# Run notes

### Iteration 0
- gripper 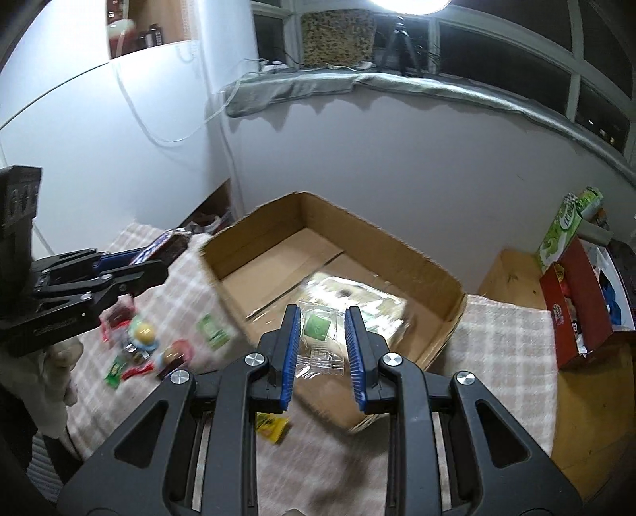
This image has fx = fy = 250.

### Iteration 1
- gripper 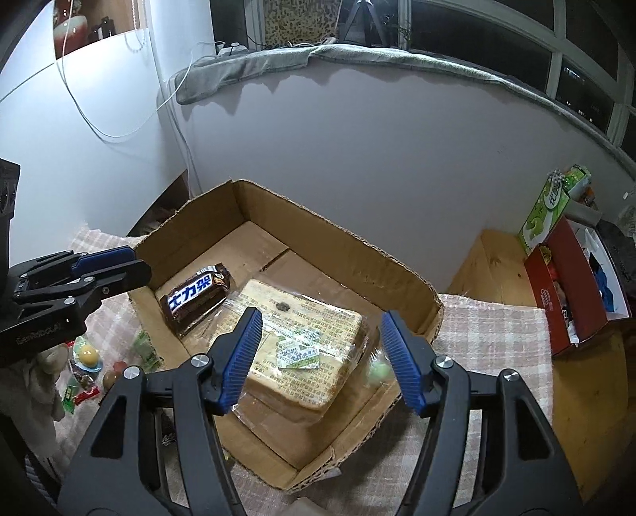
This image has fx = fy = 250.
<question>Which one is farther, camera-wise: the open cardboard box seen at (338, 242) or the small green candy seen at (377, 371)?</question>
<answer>Of the open cardboard box seen at (338, 242) and the small green candy seen at (377, 371), the one with the larger depth is the open cardboard box.</answer>
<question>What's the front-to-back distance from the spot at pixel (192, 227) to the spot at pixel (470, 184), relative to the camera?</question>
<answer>Along the optical axis, the spot at pixel (470, 184) is offset behind the spot at pixel (192, 227) by 283 millimeters.</answer>
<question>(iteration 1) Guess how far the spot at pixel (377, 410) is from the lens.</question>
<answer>The spot at pixel (377, 410) is at a depth of 125 millimeters.</answer>
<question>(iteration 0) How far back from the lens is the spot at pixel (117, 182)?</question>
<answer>In camera coordinates, the spot at pixel (117, 182) has a depth of 409 millimeters.</answer>
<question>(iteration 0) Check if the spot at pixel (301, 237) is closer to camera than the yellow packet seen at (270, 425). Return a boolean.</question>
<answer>False</answer>
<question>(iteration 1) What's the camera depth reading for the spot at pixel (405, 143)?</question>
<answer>The distance between the camera and the spot at pixel (405, 143) comes out to 510 millimeters.</answer>
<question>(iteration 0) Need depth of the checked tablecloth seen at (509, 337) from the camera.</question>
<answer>The distance from the camera to the checked tablecloth seen at (509, 337) is 211 millimeters.</answer>
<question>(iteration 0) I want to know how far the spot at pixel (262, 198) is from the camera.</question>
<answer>From where the picture was taken, the spot at pixel (262, 198) is about 838 millimeters away.</answer>
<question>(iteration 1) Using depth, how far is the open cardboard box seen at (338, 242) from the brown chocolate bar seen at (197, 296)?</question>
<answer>The actual distance between the open cardboard box seen at (338, 242) and the brown chocolate bar seen at (197, 296) is close to 139 millimeters.</answer>
